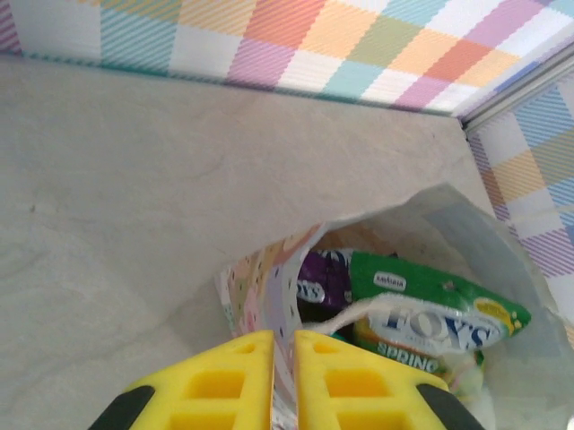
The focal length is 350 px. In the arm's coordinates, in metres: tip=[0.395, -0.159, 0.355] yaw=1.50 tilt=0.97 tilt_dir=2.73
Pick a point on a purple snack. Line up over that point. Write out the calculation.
Purple snack: pixel (324, 281)
Spot straight below the gripper: (142, 373)
Gap right in the image: about 0.109 m
Gap up in the image: about 0.065 m
Image right, in the arm's axes = (cos(yaw), sin(yaw)) = (cos(1.50), sin(1.50)) = (0.071, 0.997)
Image up, in the arm's axes = (-sin(yaw), cos(yaw)) = (-0.997, 0.071)
Move = gap right * image right + gap up * image up = 0.109 * (0.071, 0.997) + 0.065 * (-0.997, 0.071) = (-0.057, 0.113) m
Target = tip + move = (0.395, -0.159) + (-0.057, 0.113) = (0.338, -0.046) m
Distance to move = sqrt((-0.057)^2 + 0.113^2) = 0.127 m
Lined up to begin with (within 0.02 m)? 0.127 >= 0.02, so no
